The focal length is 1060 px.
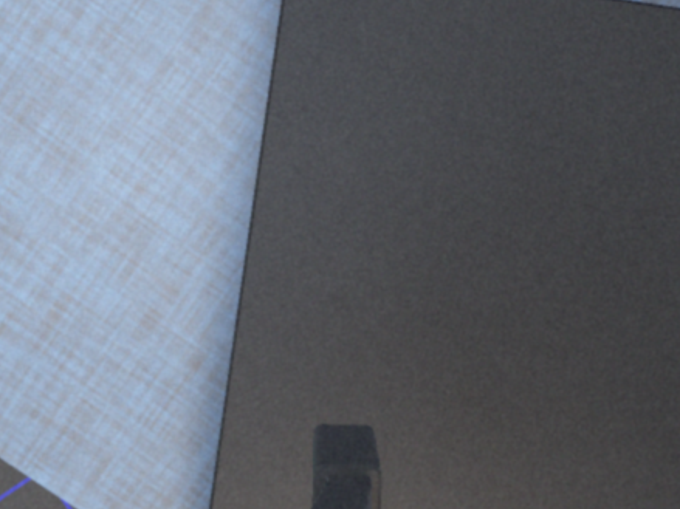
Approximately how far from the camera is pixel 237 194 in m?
0.28

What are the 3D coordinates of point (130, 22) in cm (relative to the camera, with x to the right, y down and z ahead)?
(-5.4, -6.0, 27.2)

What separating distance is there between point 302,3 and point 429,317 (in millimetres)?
79

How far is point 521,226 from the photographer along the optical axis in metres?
0.25

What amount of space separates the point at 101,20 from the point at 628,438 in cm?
16.8

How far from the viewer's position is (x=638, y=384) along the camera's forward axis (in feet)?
0.84

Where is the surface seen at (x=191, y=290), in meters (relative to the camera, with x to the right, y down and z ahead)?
(-0.040, 0.009, 0.281)

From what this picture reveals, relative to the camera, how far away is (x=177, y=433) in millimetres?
286

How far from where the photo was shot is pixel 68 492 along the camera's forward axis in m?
0.29

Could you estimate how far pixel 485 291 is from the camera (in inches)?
9.96

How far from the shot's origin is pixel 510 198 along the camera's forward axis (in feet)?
0.82

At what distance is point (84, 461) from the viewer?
28.6cm

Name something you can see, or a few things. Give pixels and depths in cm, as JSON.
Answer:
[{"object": "box", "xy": [583, 286], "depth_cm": 25.4}]
